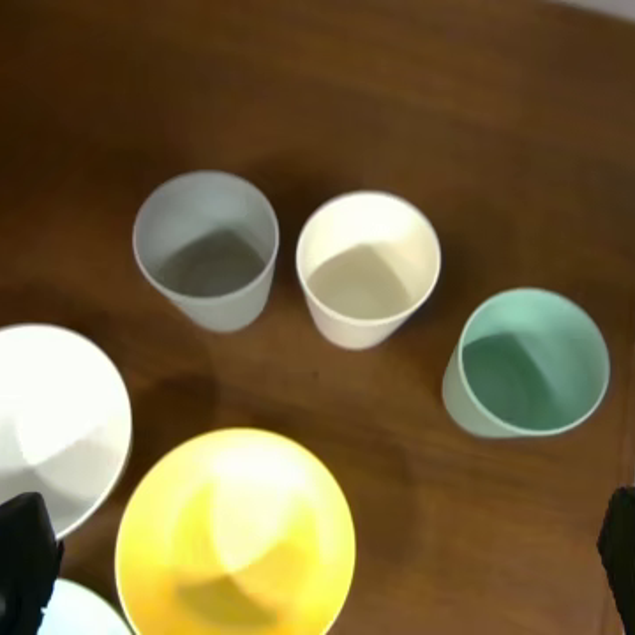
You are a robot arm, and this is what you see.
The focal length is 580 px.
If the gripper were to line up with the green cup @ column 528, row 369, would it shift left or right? right
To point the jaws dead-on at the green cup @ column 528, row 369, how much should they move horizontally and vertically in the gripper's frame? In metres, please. right by 0.122 m; down by 0.115 m
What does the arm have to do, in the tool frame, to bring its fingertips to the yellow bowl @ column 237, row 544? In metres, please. left by 0.056 m; down by 0.188 m; forward by 0.167 m
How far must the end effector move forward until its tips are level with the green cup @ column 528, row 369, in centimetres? approximately 24.0 cm
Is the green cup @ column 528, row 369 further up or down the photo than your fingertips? up
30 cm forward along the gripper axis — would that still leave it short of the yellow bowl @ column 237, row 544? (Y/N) N
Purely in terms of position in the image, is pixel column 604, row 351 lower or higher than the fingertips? higher
